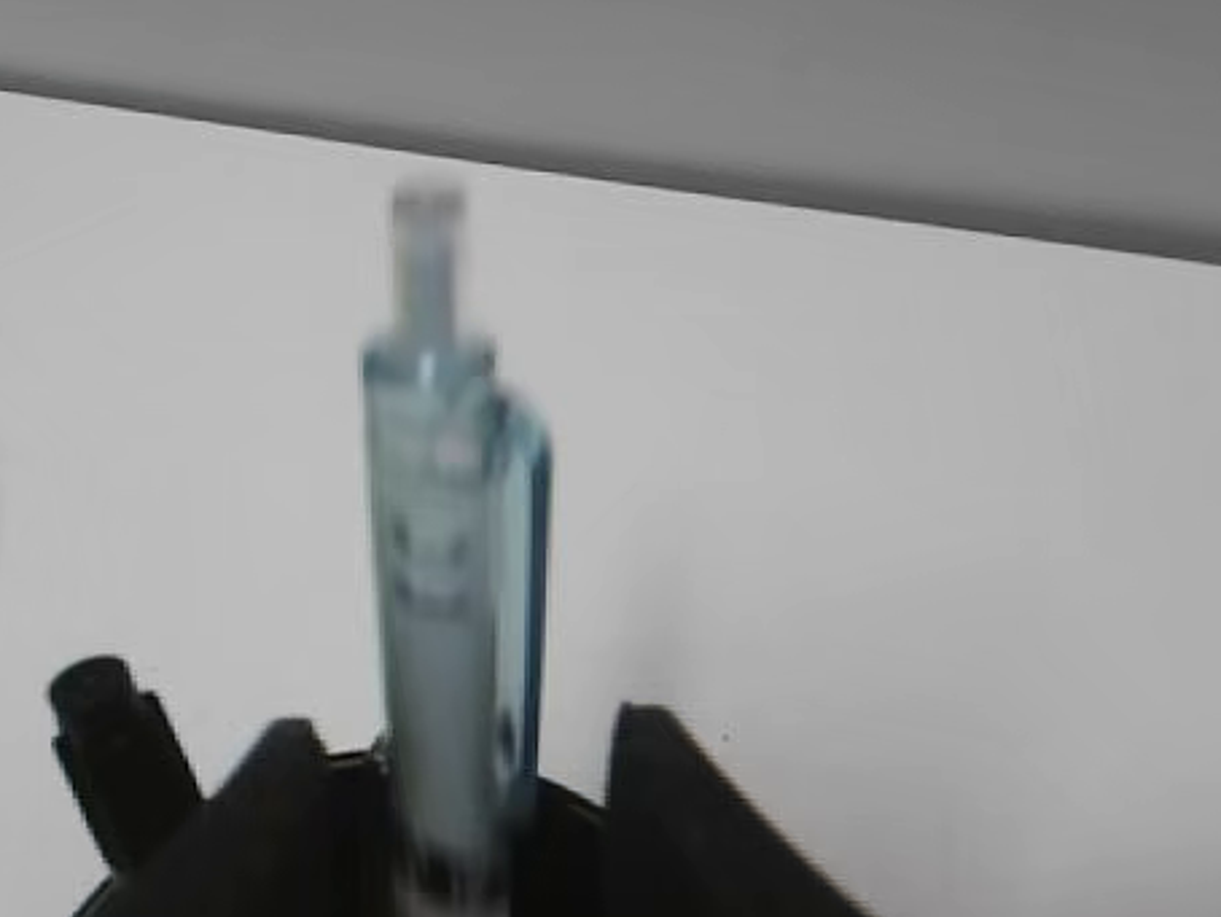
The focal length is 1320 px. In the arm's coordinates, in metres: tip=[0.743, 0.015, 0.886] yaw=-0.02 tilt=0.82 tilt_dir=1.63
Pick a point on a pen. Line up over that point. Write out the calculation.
Pen: at (485, 692)
Where the gripper would land: (473, 818)
Offset right in the picture: about 0.002 m
Offset up in the picture: about 0.007 m
Picture right, in the arm's axes = (cos(yaw), sin(yaw)) = (cos(-0.02), sin(-0.02)) = (1.000, -0.020)
Picture up, in the arm's axes = (-sin(yaw), cos(yaw)) = (0.020, 1.000)
Move = offset right * picture right + offset up * picture up = 0.002 * (1.000, -0.020) + 0.007 * (0.020, 1.000) = (0.002, 0.007) m
New position = tip + move = (0.743, 0.015) + (0.002, 0.007) = (0.745, 0.022) m
Length of the move = sqrt(0.002^2 + 0.007^2) = 0.007 m
Lined up to begin with (within 0.02 m)? 0.007 < 0.02, so yes
